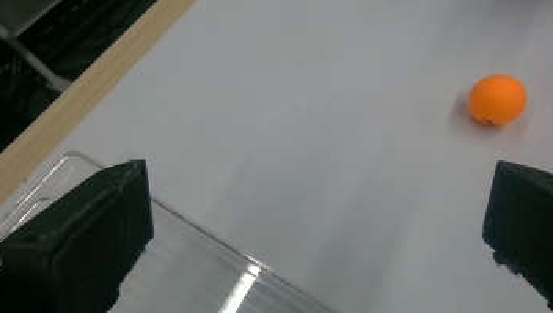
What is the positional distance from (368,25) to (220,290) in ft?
0.992

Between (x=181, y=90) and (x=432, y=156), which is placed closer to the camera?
(x=432, y=156)

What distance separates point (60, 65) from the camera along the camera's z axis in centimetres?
163.4

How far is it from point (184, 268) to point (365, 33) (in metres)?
0.293

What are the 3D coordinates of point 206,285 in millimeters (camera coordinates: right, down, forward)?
(-53, 99, 265)

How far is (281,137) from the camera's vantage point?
0.320 m

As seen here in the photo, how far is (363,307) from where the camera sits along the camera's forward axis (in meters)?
0.233

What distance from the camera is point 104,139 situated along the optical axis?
373 mm

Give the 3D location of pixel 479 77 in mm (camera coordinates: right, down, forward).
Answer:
(185, -72, 301)

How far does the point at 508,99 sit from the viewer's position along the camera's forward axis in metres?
0.247

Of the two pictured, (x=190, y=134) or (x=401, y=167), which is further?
(x=190, y=134)

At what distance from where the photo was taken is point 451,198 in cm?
25.5

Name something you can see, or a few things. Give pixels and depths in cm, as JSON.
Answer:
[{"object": "ball", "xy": [498, 99], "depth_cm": 24.9}]

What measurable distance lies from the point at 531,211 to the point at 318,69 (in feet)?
0.973

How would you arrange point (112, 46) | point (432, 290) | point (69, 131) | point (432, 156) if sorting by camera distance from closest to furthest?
point (432, 290)
point (432, 156)
point (69, 131)
point (112, 46)

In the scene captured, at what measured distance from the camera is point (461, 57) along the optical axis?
1.042ft

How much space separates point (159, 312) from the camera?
0.263m
